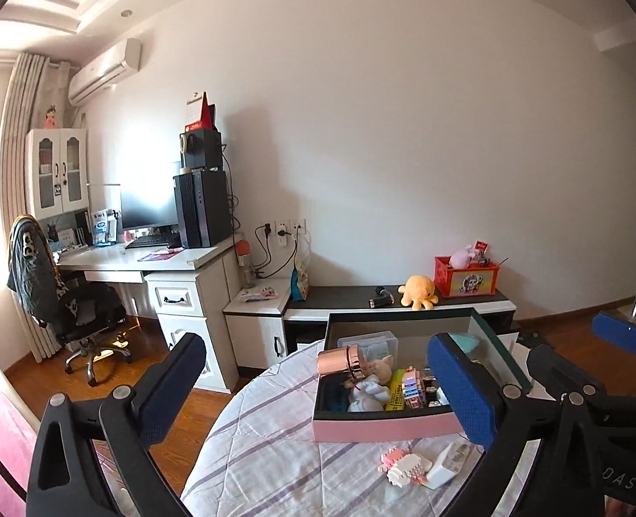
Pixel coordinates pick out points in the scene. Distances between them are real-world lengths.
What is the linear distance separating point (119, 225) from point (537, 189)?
2892 mm

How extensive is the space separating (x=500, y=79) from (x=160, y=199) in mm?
2213

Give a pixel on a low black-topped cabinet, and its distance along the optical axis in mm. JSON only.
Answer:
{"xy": [342, 297], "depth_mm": 1379}

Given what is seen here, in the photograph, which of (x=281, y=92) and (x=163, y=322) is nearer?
(x=163, y=322)

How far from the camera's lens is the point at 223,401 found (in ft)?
3.795

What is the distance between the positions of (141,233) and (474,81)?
7.745ft

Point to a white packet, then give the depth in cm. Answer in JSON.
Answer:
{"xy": [449, 465], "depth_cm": 17.6}

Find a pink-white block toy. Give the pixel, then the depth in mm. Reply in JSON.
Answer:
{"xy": [406, 466], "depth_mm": 201}

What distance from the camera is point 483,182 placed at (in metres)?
1.285

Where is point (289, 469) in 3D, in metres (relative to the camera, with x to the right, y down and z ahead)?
(-0.031, 0.234, 0.228)

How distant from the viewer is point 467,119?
120.4 cm

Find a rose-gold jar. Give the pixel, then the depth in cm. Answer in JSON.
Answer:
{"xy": [340, 360], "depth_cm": 31.0}

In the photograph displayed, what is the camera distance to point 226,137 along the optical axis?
1.372 metres

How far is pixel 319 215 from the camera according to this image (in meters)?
1.437

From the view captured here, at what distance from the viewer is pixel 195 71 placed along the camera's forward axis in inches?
50.01

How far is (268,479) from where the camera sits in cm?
21.3

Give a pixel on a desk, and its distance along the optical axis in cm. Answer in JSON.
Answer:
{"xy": [146, 258], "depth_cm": 110.2}

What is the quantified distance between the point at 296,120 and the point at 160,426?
1.487 meters

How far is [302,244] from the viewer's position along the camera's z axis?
1.488 m

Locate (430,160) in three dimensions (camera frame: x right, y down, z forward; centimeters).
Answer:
(61.3, -52.7, 129.5)

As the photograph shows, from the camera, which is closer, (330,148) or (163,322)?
(163,322)

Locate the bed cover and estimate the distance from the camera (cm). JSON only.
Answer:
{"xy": [276, 463], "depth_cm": 23.6}
